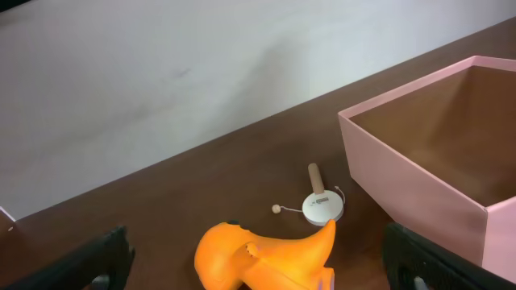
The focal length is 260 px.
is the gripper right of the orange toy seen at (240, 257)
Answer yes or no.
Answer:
yes
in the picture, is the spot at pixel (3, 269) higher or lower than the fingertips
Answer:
lower
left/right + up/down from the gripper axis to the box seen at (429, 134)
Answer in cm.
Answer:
23.2 right, 7.0 down
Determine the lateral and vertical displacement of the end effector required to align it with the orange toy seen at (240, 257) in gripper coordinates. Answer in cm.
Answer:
1.6 left, 12.2 down
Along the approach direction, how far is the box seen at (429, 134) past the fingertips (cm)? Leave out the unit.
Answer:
25.5
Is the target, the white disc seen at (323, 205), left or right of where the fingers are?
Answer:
right
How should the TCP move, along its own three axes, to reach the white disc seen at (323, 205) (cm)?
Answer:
8.0 right, 13.6 down, 18.7 forward
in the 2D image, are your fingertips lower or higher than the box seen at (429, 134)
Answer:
lower
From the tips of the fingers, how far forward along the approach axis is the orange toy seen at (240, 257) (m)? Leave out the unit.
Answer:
0.096
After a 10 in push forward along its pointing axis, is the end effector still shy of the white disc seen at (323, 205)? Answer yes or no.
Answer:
no
